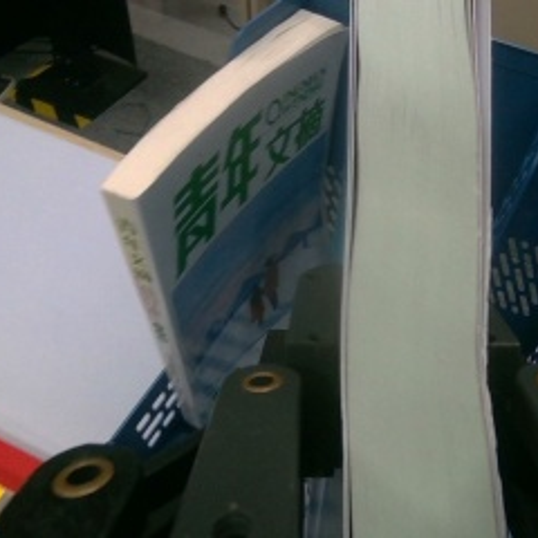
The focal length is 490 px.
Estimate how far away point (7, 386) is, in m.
0.407
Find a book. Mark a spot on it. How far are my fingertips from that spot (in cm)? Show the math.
Where the fingertips would meet: at (376, 297), depth ≈ 11.2 cm
Book: at (422, 478), depth ≈ 6.9 cm
Ahead = object depth - fingertip depth = 6.9 - 11.2 = -4.3 cm
Right of the fingertips ≈ 0.3 cm
Down from the fingertips ≈ 2.3 cm
Distance = √(ahead² + right² + down²) = √((-4.3)² + 0.3² + 2.3²) = 4.9 cm
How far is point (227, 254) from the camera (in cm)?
30.2
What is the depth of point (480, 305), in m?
0.075
